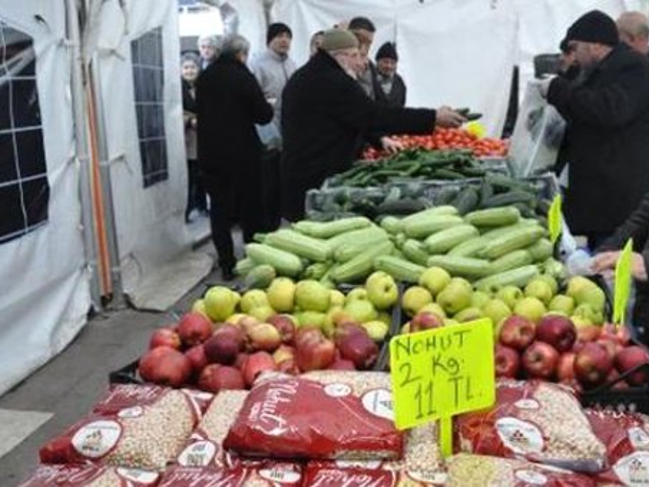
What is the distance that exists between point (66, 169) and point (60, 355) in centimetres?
123

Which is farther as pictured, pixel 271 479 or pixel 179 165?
pixel 179 165

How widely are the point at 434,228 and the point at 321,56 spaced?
2.24 meters

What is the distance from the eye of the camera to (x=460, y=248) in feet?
9.29

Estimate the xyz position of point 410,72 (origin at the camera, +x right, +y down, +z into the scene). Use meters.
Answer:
(1.24, -2.46, 11.08)

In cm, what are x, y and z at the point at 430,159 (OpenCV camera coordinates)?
(65, -52, 474)

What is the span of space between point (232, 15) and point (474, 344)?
7375mm

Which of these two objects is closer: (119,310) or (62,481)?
(62,481)

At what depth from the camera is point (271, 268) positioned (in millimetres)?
2688

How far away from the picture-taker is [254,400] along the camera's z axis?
5.16ft

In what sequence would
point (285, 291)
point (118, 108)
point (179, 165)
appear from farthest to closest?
point (179, 165) > point (118, 108) > point (285, 291)

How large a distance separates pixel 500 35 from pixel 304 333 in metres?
9.66

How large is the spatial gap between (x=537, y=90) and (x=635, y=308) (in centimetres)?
275

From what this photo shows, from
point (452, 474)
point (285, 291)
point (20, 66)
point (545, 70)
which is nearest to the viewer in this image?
point (452, 474)

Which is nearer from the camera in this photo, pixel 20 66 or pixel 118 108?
pixel 20 66

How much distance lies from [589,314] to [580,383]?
454mm

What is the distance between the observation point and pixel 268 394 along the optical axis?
1576mm

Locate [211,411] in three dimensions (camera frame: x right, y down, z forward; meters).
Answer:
(-0.24, 0.36, 1.67)

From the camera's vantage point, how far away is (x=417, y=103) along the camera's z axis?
1122cm

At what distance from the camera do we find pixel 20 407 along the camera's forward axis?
4.33 meters

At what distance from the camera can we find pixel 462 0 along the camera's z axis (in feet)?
35.2

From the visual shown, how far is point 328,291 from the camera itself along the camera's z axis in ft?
8.23

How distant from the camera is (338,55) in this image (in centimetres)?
487
